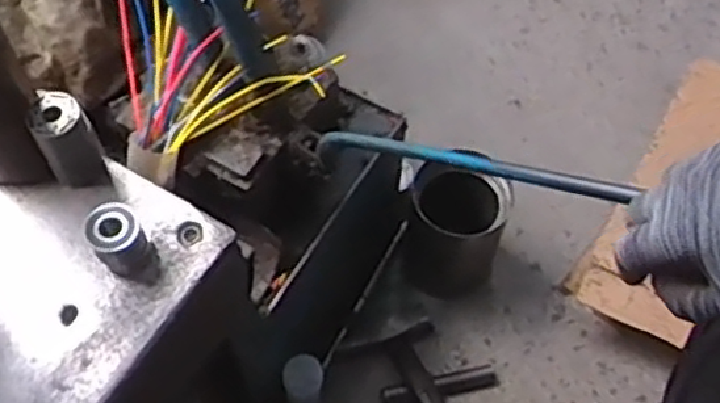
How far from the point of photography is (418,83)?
1231 mm

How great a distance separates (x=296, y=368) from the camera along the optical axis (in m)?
0.912

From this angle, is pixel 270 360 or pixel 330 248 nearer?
pixel 270 360

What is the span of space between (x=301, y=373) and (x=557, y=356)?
33.8cm

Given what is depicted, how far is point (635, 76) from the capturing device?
4.176 feet

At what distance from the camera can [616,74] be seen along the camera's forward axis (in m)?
1.278

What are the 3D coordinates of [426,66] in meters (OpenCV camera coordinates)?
(0.099, -0.201, 1.238)

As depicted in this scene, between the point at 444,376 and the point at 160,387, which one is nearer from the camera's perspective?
the point at 160,387

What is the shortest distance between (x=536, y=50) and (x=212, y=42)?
0.694 meters

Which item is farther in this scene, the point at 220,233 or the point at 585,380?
the point at 585,380

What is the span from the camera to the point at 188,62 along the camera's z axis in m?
0.761

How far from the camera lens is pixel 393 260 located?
1.088 meters

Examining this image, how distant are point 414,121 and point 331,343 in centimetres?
36.7

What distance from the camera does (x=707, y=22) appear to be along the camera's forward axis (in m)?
1.326

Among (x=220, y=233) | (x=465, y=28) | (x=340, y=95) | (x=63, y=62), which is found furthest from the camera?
(x=465, y=28)

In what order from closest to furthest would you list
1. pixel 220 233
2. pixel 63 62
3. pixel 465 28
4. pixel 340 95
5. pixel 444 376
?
pixel 220 233
pixel 63 62
pixel 340 95
pixel 444 376
pixel 465 28

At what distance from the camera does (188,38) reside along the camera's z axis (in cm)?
75.2

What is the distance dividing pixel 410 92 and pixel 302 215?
446mm

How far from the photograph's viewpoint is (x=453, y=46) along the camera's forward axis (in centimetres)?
126.1

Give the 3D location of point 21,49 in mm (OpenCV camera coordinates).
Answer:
(-319, -143, 789)

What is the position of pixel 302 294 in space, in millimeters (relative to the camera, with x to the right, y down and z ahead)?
(-72, 117, 1039)

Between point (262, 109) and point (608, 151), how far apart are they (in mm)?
621

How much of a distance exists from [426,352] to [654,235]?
0.624 meters
